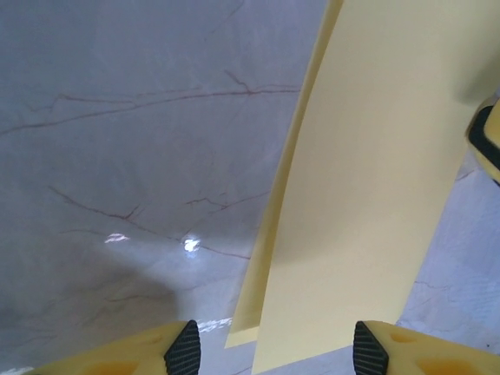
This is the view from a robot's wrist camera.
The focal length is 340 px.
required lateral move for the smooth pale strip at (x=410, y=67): right
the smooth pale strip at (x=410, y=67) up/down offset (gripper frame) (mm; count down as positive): -66
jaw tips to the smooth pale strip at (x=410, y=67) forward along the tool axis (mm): 46
